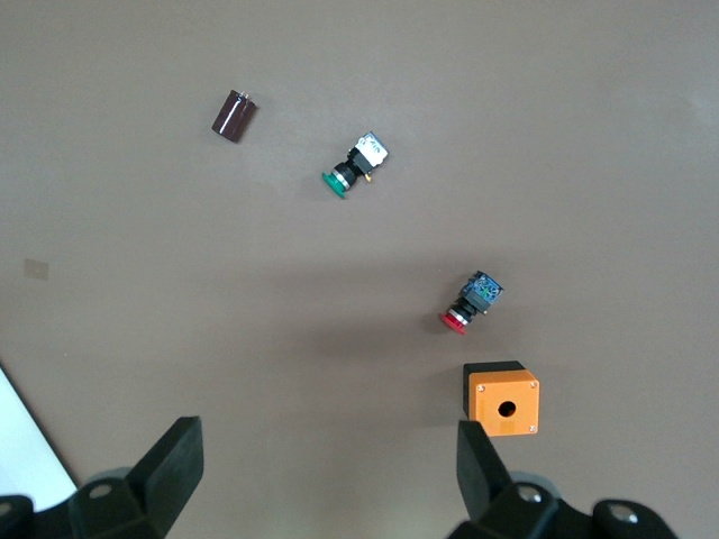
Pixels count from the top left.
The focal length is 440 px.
**Is the spot at (x=475, y=347) less than 70 centimetres from the camera?**
yep

**Can you tell how far the spot at (x=498, y=217) is from the camera in cm? Round it.**
54

**depth from camera for the spot at (x=340, y=490)
(Unit: cm) Round it.**
61

**Please estimate how far the spot at (x=681, y=26) lies from the spot at (x=329, y=337). (Unit: cm) Round it.**
56

